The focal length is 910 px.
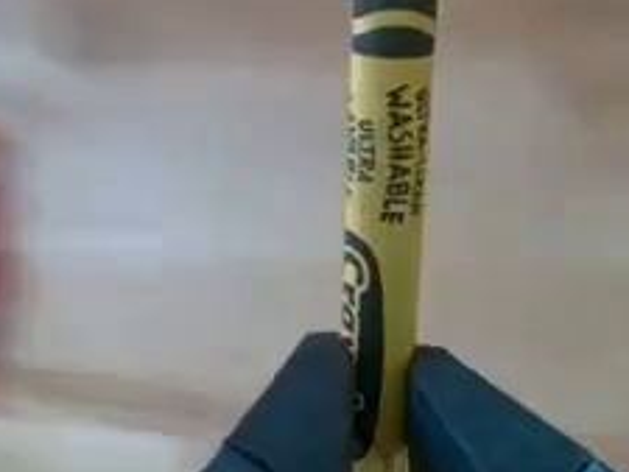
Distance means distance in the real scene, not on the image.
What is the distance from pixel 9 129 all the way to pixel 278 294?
8.2 cm

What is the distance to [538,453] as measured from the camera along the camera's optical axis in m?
0.077

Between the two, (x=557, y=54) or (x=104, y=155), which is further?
(x=104, y=155)

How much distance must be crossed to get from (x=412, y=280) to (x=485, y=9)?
101mm

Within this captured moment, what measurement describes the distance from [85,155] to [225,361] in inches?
2.38

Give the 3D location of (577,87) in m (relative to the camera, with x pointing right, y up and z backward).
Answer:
(0.052, 0.029, -0.178)

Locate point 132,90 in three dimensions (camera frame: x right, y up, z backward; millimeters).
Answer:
(-43, 34, -214)

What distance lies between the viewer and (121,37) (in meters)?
0.213

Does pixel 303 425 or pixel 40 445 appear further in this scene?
pixel 40 445

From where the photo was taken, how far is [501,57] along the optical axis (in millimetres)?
183

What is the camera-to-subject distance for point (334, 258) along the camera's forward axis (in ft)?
0.656

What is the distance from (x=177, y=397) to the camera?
0.218 m

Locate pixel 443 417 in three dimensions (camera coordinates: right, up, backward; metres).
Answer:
(0.012, -0.017, -0.086)

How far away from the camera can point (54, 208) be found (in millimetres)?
225

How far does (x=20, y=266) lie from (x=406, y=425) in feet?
0.513

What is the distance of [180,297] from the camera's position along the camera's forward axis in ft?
0.704

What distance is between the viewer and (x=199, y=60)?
207mm

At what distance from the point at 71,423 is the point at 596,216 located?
0.450ft

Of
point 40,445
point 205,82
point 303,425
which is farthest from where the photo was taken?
point 40,445

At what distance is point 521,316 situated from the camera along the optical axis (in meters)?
0.187

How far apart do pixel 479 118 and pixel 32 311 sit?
122 millimetres

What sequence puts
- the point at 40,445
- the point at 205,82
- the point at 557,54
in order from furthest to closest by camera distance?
1. the point at 40,445
2. the point at 205,82
3. the point at 557,54
